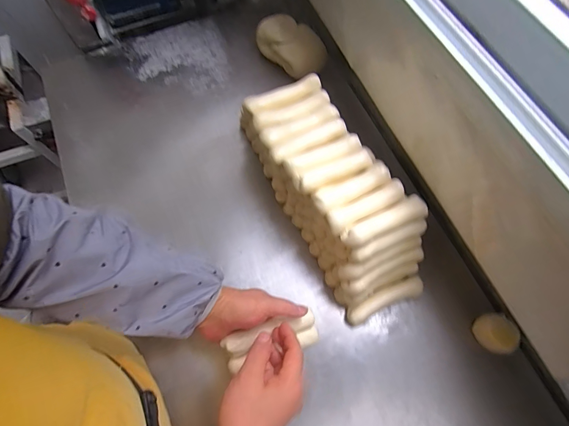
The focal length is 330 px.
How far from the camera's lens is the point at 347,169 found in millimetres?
490

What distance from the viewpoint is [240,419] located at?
0.327m

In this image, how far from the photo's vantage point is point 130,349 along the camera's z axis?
0.478 meters

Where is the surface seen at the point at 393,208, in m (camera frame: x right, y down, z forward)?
(0.153, -0.007, 0.469)

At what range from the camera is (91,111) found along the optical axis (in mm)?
672

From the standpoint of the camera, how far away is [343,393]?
50.1 centimetres

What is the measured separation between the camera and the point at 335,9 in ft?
1.753

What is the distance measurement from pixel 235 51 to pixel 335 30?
0.274 m

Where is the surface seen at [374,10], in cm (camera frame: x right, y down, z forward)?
(12.9, -28.8, 47.4)

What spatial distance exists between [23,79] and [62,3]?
779 mm

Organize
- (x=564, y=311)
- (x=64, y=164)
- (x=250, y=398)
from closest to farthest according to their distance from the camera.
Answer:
(x=250, y=398) < (x=564, y=311) < (x=64, y=164)

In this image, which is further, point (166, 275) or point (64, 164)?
point (64, 164)

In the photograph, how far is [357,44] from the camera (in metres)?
0.512

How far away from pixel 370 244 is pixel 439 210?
0.217 m

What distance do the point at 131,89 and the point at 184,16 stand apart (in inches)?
9.34

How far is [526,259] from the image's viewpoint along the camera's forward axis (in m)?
0.506

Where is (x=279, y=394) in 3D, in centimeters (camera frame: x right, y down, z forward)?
(-0.5, 18.9, 34.7)

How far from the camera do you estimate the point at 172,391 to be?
588 mm

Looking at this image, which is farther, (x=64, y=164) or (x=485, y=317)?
(x=64, y=164)

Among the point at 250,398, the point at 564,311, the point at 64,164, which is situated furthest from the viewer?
the point at 64,164

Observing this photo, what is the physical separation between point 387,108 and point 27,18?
3.702 feet

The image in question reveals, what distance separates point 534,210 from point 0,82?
1.318 meters

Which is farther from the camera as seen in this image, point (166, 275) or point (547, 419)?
point (547, 419)
